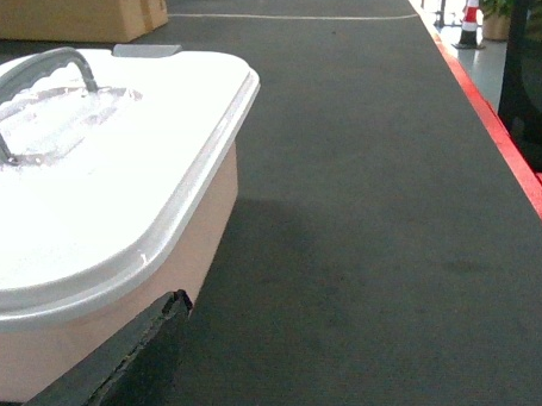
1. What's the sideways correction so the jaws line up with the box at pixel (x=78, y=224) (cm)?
Left: 14.2 cm.
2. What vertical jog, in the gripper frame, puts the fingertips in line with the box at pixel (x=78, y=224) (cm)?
Down: 6.4 cm.
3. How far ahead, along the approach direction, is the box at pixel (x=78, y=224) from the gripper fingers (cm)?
12.6 cm.
